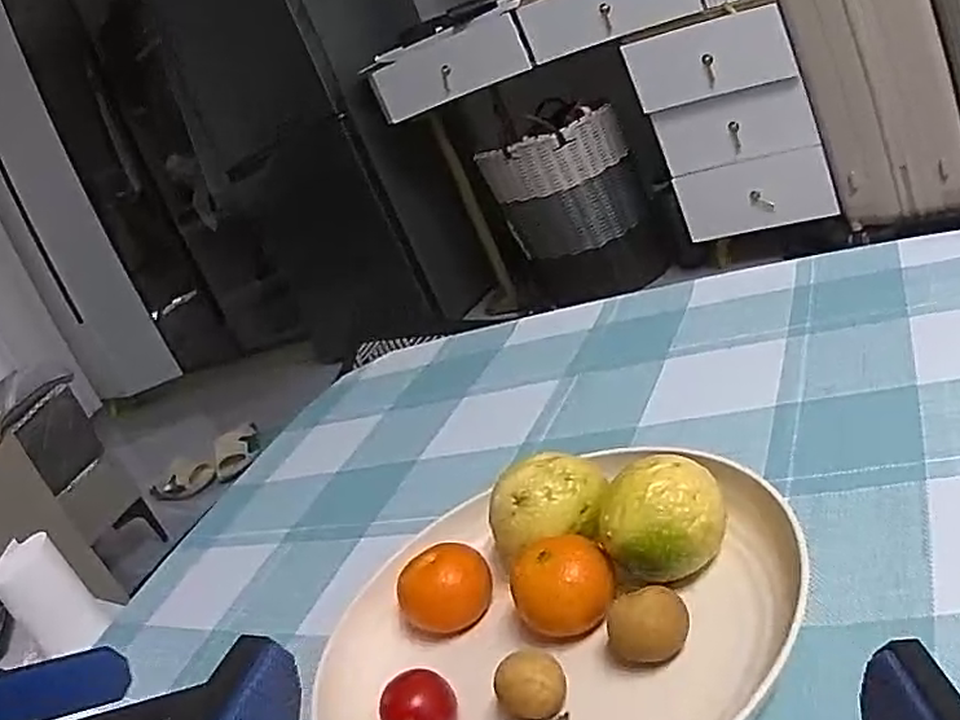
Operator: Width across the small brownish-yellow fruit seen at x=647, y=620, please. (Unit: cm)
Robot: Around 2.8 centimeters.
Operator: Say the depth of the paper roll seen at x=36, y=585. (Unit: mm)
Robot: Around 556 millimeters.
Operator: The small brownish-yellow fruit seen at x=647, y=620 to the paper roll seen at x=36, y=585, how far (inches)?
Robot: Around 22.5 inches.
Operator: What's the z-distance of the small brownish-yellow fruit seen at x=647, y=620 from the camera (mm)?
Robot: Around 266 millimeters.
